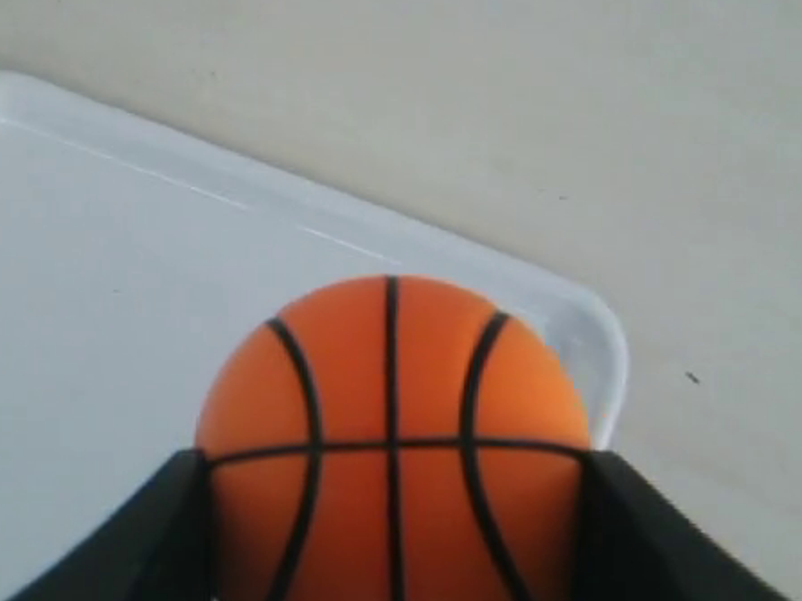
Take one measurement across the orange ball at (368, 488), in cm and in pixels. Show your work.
Actual span ≈ 4.5 cm
Edge pixels: (210, 466), (575, 517)
Apparent span = √((575 − 210)² + (517 − 466)²) = 369 px
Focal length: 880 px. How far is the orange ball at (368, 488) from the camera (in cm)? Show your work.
Depth = focal length × actual span ÷ apparent span = 880 × 4.5 ÷ 369 = 10.7 cm
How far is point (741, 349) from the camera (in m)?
0.316
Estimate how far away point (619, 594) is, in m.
0.095
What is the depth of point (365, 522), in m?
0.102
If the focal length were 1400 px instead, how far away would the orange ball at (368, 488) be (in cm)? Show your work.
Depth = focal length × actual span ÷ apparent span = 1400 × 4.5 ÷ 369 = 17.1 cm
